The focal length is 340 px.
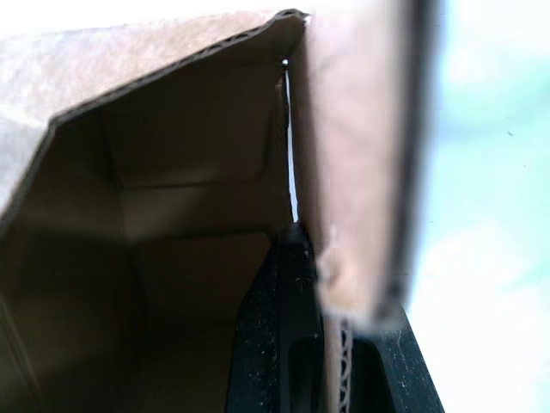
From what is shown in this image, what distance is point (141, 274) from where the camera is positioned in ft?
0.397

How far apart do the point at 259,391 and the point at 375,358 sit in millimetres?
21

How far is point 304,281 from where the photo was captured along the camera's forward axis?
0.069 meters

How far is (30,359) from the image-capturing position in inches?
2.98

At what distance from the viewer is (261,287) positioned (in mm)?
69

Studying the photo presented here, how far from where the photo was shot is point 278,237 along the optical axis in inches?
3.33

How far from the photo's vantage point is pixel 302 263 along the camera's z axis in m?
0.073

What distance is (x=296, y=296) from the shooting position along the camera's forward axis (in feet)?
0.217

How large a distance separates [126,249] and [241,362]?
0.251 feet

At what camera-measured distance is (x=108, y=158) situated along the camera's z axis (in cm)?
10.4

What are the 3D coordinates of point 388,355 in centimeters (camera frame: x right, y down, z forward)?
(2.0, 2.6, 5.9)

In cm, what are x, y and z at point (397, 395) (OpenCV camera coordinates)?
(2.0, 3.1, 5.6)

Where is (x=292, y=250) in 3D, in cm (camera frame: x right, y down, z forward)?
(0.4, 1.0, 7.6)

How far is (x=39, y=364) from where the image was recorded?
0.077 m
